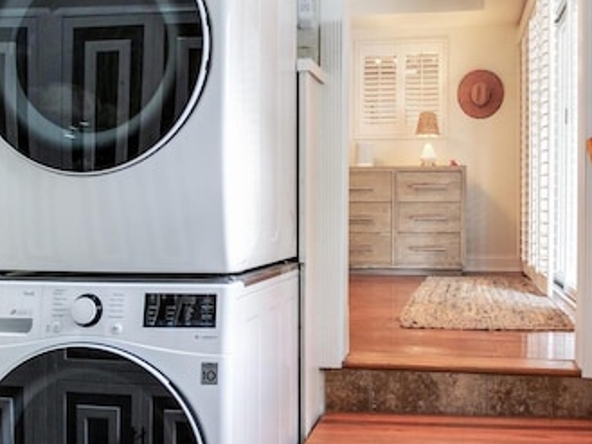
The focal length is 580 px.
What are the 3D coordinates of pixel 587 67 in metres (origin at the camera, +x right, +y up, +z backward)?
(1.04, 0.55, -1.93)

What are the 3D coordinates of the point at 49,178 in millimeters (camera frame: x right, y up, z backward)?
(-575, 106, -1482)

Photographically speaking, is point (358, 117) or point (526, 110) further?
point (358, 117)

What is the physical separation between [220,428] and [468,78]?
16.8 feet

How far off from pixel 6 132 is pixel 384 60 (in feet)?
16.4

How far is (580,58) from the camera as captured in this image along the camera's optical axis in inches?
78.6

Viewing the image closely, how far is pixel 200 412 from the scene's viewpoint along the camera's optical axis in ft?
4.50

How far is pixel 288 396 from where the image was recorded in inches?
73.4

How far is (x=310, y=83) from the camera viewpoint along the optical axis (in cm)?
196

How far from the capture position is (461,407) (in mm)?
2094

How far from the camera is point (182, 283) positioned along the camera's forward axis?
1.41 m

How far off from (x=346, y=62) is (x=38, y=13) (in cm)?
102

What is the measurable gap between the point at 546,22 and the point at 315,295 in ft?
10.2

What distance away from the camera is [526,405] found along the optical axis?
6.70 ft

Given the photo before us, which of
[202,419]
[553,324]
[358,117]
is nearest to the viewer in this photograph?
[202,419]

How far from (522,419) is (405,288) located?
2.45 metres

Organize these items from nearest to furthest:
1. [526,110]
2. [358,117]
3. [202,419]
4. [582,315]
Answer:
[202,419] → [582,315] → [526,110] → [358,117]

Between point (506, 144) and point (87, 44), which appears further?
point (506, 144)

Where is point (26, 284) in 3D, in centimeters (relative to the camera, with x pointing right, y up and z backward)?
(-63, -15, -150)

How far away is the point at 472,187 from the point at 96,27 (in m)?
4.88

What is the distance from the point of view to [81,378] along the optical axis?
1.45 metres

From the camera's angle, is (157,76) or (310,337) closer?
(157,76)

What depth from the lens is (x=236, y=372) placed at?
55.0 inches
